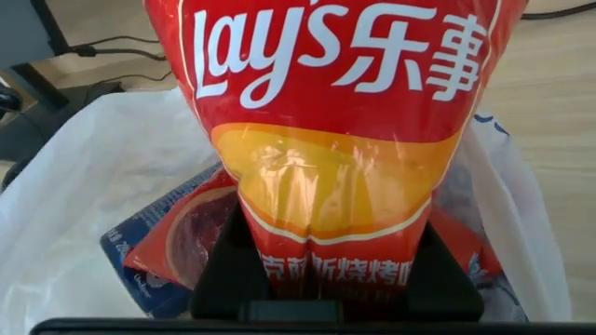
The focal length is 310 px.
The spot at (164, 108) lies at roughly 173 millimetres from the camera.
A straight line from the spot at (43, 163) to the spot at (586, 211) would be 240 millimetres long.
In terms of distance to the camera, between the spot at (586, 211) and the spot at (423, 260) the larger belongs to the spot at (586, 211).
The estimated depth of the spot at (315, 278) from the camera is 70 millimetres.
